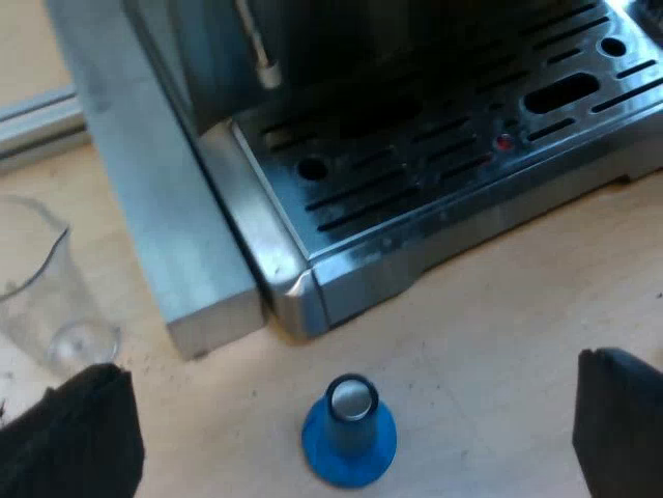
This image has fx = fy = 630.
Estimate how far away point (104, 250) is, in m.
0.40
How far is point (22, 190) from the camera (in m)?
0.42
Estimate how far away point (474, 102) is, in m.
0.39
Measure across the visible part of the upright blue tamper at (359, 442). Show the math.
Physical size ≈ 5.0 cm
Edges: (314, 404), (388, 466)
Size in the image = √((388 − 314)² + (466 − 404)²) = 97 px
